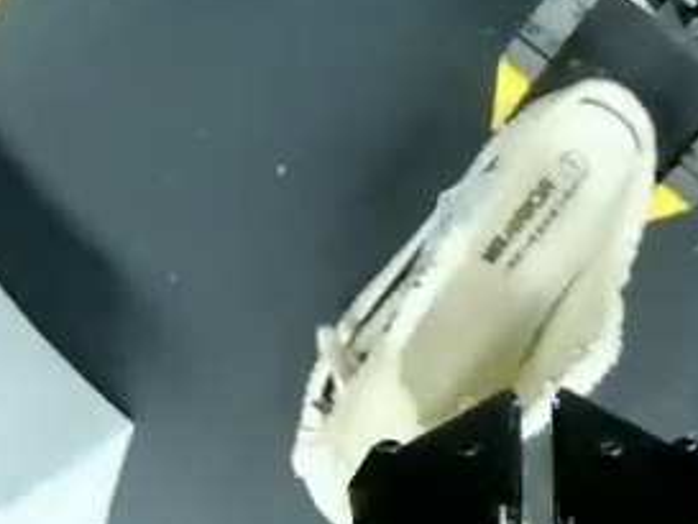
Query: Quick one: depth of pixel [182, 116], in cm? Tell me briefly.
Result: Pixel [182, 116] has a depth from the camera of 31 centimetres.
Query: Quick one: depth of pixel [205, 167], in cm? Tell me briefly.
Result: Pixel [205, 167] has a depth from the camera of 31 centimetres.
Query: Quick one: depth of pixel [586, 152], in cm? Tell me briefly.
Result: Pixel [586, 152] has a depth from the camera of 24 centimetres.
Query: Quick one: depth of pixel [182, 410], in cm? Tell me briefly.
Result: Pixel [182, 410] has a depth from the camera of 32 centimetres.
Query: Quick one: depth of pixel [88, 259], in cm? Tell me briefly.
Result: Pixel [88, 259] has a depth from the camera of 33 centimetres.
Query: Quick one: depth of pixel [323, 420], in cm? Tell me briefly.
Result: Pixel [323, 420] has a depth from the camera of 25 centimetres.
